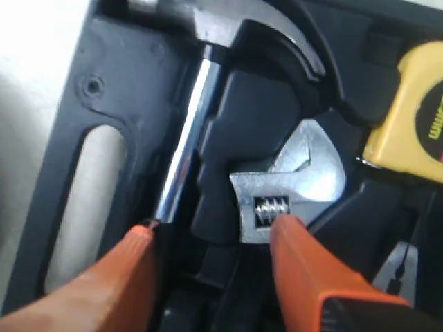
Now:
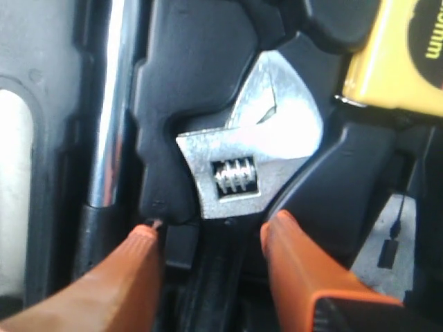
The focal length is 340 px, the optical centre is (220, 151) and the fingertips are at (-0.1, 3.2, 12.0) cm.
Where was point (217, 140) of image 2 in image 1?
[261, 181]
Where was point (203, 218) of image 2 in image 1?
[241, 242]
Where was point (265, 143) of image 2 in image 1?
[299, 187]
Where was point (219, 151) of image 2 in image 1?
[262, 189]
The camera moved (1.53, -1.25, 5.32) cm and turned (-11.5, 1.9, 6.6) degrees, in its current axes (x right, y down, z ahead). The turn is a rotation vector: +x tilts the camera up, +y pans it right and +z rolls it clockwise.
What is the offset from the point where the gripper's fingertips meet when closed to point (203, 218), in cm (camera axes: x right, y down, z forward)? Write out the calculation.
In image 1: (241, 242)
Lens distortion: small
With the camera's turn undone = (241, 242) rotated by (11.5, -1.9, -6.6) degrees = (235, 169)
Disparity in y = 169 - 218 = -49 px
Pixels from centre = 169 - 151 = 18 px
Depth = (focal length * move down - pixels from centre * move ahead) / disparity = (340 * (-1.25) - 18 * 5.32) / (-49) = (-425 - 95.76) / (-49) = -520.76 / (-49) = 10.6 cm
Right of the camera = (x - centre x) * depth / focal length = (203 - 220) * 10.6 / 340 = -0.5 cm
Down from the camera = (y - centre y) * depth / focal length = (218 - 151) * 10.6 / 340 = 2.1 cm
Offset = (right, down, depth) - fingertips = (-0.5, 2.1, 10.6) - (-0.1, 3.2, 12.0) = (-0.4, -1.1, -1.4) cm
Is that point where the fingertips would close? maybe
